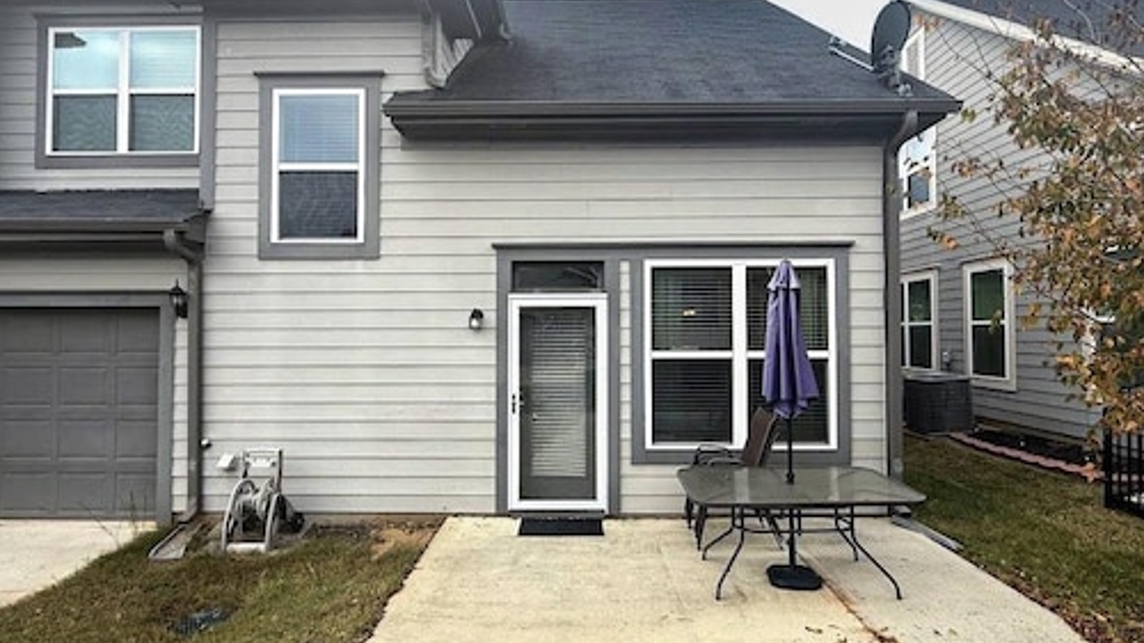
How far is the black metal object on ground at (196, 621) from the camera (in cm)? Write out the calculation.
Opposite edges: (169, 630), (229, 613)
Actual span: about 36.8 cm
Apparent span = sqrt((229 - 169)^2 + (630 - 613)^2) = 62 px
Focal length: about 700 px
Depth = focal length * actual span / apparent span = 700 * 36.8 / 62 = 415.5 cm
